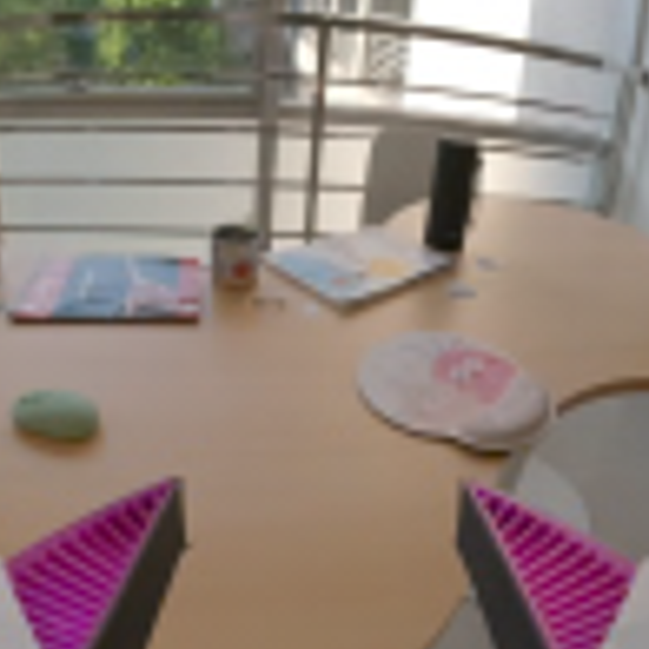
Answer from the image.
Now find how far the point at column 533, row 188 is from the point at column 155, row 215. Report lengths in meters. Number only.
1.63

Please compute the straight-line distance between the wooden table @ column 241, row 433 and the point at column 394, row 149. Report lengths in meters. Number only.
1.35

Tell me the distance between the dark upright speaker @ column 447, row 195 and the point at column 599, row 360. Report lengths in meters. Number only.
0.43

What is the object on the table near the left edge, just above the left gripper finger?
A pale green, rounded object, like a computer mouse

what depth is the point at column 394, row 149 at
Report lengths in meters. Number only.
1.73

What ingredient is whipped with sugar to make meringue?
Egg whites

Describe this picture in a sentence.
A gripper with two magenta-lined fingers faces a light wooden table holding a green rounded object, a small cup or tin, colourful flat items, a round pink-patterned item and a dark upright object, with metal railings behind.

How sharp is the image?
It is quite blurry and low in resolution, so fine details are hard to make out.

